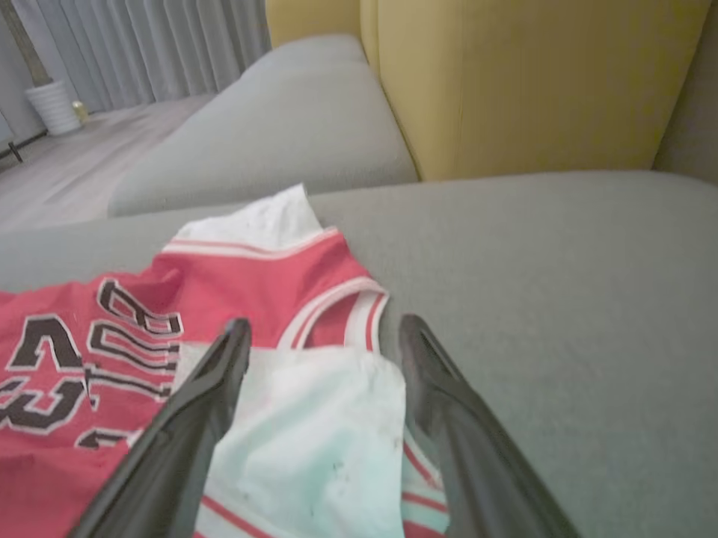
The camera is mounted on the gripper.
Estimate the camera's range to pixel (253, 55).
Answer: 133.0in
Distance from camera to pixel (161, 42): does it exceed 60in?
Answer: Yes
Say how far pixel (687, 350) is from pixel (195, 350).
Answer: 11.5in
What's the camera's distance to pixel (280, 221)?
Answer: 13.4in
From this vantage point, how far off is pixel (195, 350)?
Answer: 8.9in
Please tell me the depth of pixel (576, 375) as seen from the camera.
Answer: 8.2in
